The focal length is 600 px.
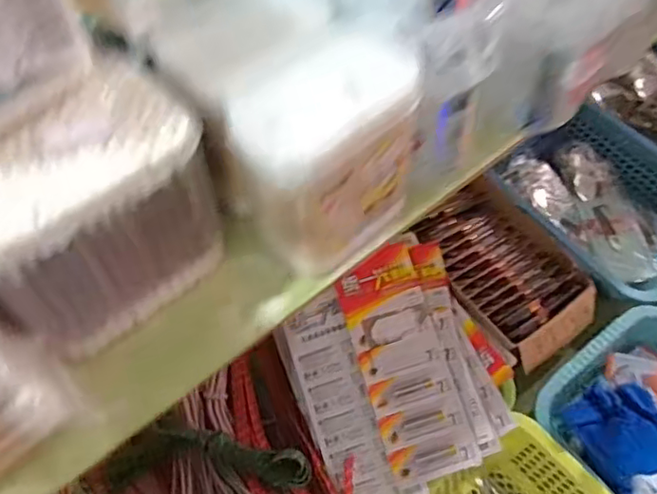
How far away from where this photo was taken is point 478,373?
2.092ft

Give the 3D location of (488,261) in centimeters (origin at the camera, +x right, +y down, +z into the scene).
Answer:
(20.0, 1.8, 74.2)

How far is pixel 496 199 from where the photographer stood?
763 millimetres

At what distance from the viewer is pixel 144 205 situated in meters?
0.193

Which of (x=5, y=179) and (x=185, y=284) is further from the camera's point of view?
(x=185, y=284)

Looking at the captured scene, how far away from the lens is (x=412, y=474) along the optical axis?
0.571 m

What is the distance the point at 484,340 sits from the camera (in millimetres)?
660

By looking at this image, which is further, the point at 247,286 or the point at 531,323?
the point at 531,323

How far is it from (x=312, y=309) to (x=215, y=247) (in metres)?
0.400

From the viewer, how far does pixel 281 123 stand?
19.2cm

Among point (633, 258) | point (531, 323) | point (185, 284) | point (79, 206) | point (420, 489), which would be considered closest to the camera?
point (79, 206)

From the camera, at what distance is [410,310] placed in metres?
0.633

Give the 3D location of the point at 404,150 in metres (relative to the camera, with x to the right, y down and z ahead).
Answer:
(0.029, -0.037, 0.225)

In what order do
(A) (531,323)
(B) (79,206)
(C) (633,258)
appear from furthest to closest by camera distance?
(C) (633,258)
(A) (531,323)
(B) (79,206)

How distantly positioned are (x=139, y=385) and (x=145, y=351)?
13 mm

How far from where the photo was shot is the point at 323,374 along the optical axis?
24.15 inches

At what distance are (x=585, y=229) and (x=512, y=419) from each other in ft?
0.997

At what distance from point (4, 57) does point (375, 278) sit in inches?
19.70

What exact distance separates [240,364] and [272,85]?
485 mm

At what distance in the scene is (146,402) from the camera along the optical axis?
0.700 ft

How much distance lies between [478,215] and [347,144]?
60.6 centimetres

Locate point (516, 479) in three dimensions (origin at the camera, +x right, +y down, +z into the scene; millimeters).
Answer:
(211, 259, 669)

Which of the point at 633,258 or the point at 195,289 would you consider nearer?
the point at 195,289
